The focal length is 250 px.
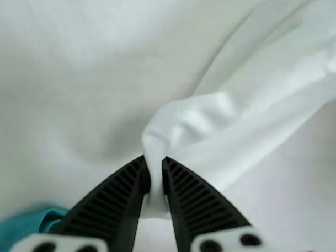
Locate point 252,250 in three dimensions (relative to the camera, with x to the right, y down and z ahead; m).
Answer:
(0.024, 0.035, 0.069)

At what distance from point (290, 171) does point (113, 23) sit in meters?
0.152

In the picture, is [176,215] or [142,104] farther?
[142,104]

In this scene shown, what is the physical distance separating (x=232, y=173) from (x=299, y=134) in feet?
0.167

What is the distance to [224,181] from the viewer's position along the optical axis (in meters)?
0.166

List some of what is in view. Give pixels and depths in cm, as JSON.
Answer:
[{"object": "white shirt", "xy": [215, 126], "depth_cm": 13.9}]

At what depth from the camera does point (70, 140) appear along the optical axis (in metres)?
0.159

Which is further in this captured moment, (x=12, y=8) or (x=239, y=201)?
(x=239, y=201)

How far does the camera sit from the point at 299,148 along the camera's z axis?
0.556 ft

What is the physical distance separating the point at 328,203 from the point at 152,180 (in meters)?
0.158

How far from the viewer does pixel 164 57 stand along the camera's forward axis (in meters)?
0.137

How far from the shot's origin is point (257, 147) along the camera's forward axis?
15.8cm

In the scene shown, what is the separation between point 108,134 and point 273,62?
0.342 feet

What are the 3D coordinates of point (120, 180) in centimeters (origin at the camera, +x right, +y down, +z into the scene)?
(-2.1, 2.4, 10.9)

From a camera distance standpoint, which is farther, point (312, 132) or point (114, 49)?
point (312, 132)

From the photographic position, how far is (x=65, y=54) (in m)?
0.134

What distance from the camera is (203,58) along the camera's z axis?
13.8cm

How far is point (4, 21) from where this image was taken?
125 millimetres
